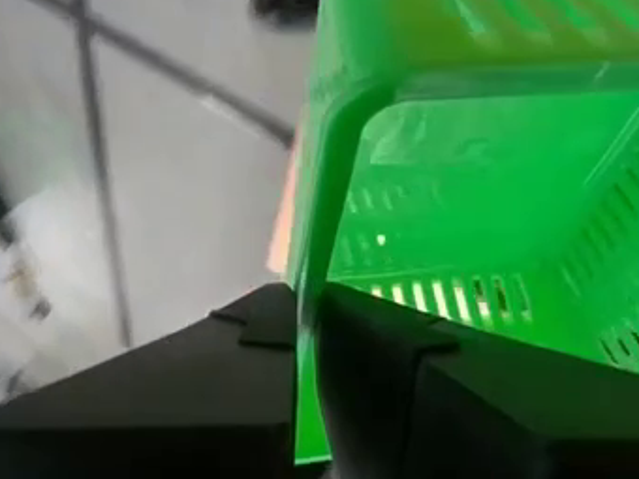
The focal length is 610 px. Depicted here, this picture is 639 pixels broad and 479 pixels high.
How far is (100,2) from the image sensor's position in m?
1.634

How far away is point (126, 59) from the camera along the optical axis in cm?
170.6

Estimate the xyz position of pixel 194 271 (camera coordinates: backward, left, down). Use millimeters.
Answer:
(-2197, 460, 115)

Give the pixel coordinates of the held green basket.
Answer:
[589, 149]

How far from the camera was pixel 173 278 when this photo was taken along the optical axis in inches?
91.16

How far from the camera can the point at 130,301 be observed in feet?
8.655

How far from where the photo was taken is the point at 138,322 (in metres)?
2.729

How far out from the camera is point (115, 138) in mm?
1980

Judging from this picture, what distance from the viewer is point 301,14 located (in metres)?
0.269

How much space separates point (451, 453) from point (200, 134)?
1.745 m

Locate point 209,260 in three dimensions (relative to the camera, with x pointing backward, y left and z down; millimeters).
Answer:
(-2090, 385, 70)

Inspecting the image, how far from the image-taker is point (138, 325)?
9.043 feet
